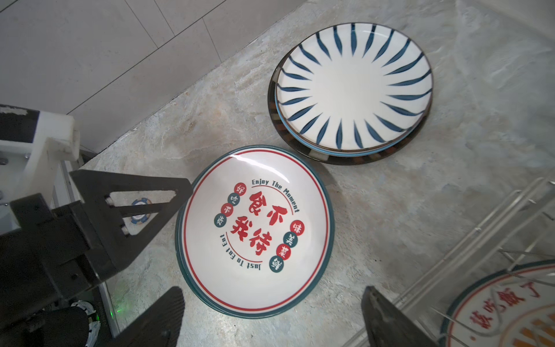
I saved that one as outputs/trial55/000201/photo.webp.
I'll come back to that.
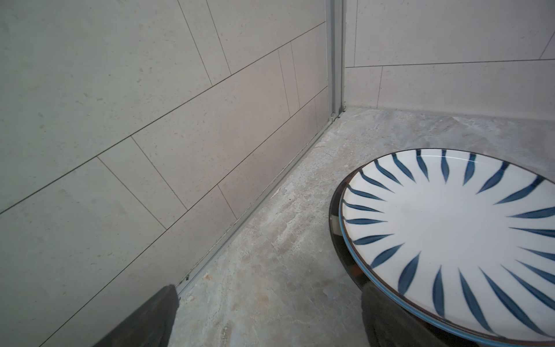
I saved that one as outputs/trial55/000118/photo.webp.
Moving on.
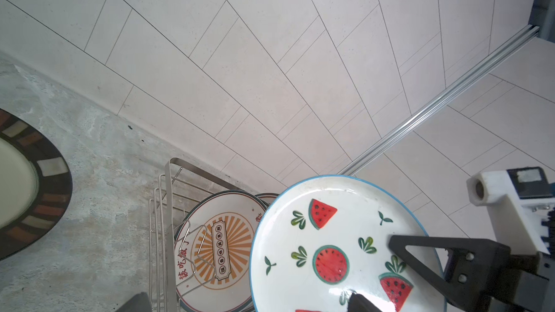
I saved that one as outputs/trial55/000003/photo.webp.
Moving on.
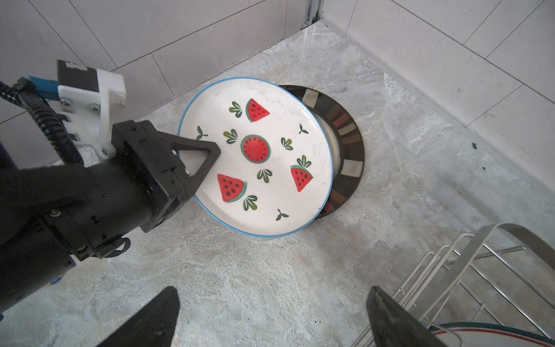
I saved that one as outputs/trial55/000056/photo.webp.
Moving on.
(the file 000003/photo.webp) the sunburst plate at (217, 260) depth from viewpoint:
318 mm.
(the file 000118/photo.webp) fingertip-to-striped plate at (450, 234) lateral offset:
Right by 174 mm.
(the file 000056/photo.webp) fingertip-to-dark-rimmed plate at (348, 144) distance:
259 mm.
